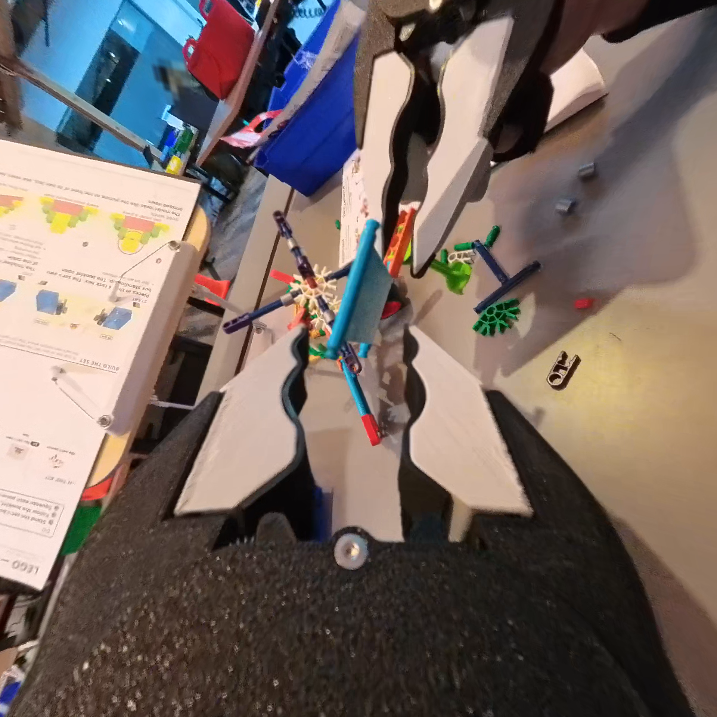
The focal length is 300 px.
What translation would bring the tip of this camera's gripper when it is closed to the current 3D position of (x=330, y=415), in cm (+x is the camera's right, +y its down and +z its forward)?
(-3.2, 7.9, 18.6)

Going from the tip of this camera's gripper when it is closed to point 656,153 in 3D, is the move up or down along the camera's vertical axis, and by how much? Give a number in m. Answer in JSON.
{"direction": "up", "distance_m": 0.117}

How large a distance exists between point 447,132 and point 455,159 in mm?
13

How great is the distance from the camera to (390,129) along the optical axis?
151 millimetres

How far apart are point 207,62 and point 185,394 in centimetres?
216.5

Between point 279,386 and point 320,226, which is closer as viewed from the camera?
point 279,386

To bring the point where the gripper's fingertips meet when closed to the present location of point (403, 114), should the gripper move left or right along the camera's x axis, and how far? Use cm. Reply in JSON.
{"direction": "right", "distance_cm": 2.2}

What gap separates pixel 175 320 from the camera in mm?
333

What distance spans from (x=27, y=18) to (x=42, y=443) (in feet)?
25.382

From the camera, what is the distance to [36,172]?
13.97 inches

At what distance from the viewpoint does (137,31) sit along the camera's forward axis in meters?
4.760

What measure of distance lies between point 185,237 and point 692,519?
46.5 centimetres

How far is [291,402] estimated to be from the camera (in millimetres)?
94

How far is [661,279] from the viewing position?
0.174 meters

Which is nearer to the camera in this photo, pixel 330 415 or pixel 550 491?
pixel 550 491

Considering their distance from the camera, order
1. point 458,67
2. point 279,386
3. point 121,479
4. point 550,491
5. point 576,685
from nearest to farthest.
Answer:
point 576,685, point 550,491, point 279,386, point 458,67, point 121,479

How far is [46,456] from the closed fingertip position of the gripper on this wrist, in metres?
0.358

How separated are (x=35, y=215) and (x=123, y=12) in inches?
294.14

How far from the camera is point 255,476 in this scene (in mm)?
68

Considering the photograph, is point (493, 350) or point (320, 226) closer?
point (493, 350)

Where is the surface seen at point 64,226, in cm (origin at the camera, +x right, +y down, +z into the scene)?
(-33.7, -15.1, 34.4)

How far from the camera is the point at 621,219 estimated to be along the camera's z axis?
0.647 feet

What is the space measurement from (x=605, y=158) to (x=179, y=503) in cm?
31.4

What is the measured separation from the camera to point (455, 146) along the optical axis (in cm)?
13.5

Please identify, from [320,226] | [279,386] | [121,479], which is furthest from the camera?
[121,479]

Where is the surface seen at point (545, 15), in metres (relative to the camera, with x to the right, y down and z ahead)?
(0.068, -0.125, 0.110)

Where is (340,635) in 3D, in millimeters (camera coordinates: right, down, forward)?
(-3, 39, 42)
